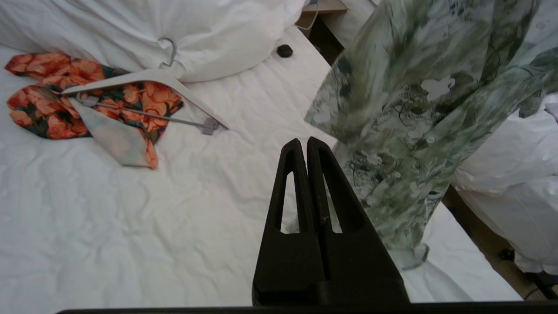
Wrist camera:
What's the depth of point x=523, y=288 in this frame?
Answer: Roughly 130.8 cm.
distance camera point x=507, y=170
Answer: Roughly 101.8 cm.
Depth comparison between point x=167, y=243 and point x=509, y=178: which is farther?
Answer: Point x=509, y=178.
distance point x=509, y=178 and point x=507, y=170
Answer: Roughly 3.4 cm.
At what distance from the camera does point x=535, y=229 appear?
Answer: Roughly 103.1 cm.
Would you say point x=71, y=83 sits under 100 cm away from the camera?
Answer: Yes.
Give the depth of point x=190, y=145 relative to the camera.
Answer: Roughly 76.2 cm.
